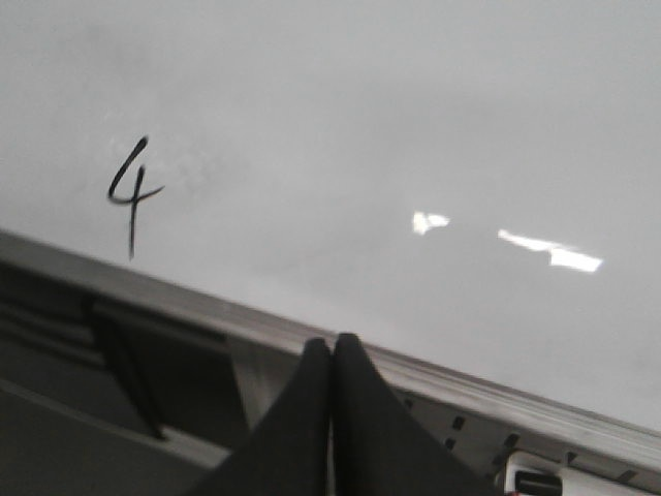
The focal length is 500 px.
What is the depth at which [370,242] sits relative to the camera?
27.6cm

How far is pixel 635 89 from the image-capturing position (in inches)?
9.21

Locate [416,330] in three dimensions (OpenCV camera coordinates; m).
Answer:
(0.044, 0.050, 0.274)

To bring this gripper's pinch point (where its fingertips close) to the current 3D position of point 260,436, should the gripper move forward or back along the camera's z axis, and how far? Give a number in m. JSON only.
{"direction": "back", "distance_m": 0.043}

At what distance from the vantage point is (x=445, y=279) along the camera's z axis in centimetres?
26.7

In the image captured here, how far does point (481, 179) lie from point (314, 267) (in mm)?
102

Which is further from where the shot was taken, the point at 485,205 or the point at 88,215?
the point at 88,215

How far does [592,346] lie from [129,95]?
0.955 ft

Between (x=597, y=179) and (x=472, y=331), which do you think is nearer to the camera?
(x=597, y=179)

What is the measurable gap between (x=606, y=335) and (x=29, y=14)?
0.380 meters

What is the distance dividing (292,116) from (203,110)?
5.5 centimetres

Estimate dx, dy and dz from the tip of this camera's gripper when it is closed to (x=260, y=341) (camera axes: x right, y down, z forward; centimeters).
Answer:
(-4.4, 2.9, 17.6)

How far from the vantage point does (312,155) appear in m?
0.279

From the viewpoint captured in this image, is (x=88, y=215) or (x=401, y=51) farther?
(x=88, y=215)

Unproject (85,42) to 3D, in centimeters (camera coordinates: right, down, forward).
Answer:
(-15.1, -11.8, 30.9)

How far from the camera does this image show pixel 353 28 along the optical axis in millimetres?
264

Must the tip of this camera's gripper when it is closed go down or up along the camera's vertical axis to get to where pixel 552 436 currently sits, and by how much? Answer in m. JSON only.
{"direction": "down", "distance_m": 0.069}

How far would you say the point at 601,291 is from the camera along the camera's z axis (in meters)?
0.248

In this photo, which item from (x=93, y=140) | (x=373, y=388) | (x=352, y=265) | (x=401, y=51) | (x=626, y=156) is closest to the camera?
(x=373, y=388)

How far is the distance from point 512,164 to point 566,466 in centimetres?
25.5

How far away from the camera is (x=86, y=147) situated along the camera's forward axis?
1.040 ft

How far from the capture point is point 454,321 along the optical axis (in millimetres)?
268

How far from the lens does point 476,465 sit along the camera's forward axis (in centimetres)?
43.0

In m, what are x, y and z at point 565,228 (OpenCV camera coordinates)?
(0.113, -0.004, 0.249)

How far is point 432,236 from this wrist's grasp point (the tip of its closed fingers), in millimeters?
161

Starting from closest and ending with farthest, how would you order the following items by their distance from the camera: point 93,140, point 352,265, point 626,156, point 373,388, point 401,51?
point 373,388, point 626,156, point 401,51, point 352,265, point 93,140

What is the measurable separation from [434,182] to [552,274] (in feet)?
0.242
